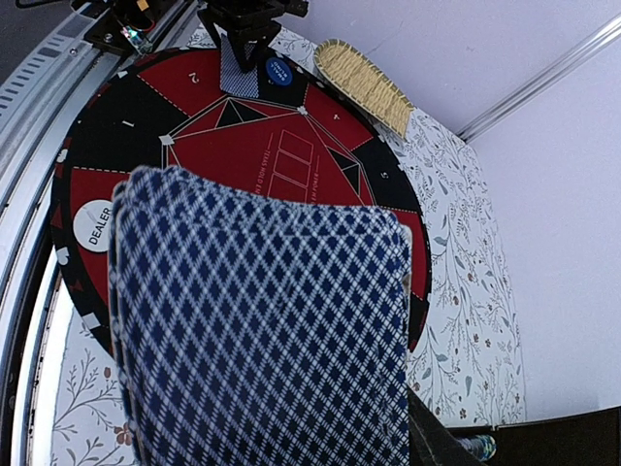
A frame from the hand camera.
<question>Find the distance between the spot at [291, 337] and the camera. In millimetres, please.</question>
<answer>The camera is 62 mm from the spot at [291, 337].</answer>
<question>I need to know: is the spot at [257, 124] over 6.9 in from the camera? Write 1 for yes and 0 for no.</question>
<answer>1</answer>
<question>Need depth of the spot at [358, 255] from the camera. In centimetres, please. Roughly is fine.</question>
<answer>The depth is 7 cm.</answer>
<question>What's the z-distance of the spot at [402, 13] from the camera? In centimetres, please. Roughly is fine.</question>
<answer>Depth: 54 cm.</answer>
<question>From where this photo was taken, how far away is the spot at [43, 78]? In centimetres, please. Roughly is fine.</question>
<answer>Roughly 24 cm from the viewpoint.</answer>
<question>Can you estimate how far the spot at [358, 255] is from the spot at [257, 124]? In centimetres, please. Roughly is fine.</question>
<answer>That's roughly 35 cm.</answer>
